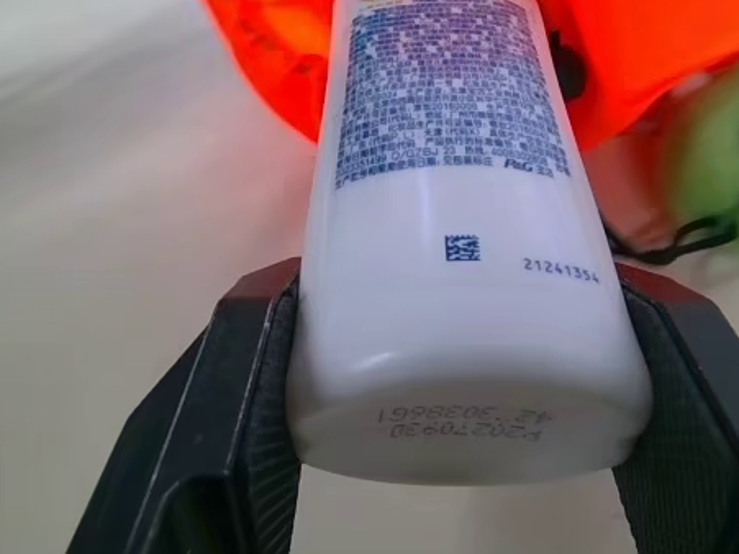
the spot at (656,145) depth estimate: 0.19 m
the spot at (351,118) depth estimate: 0.10 m
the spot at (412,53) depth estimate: 0.10 m
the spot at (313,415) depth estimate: 0.07 m
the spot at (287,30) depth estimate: 0.16 m
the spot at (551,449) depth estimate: 0.08 m
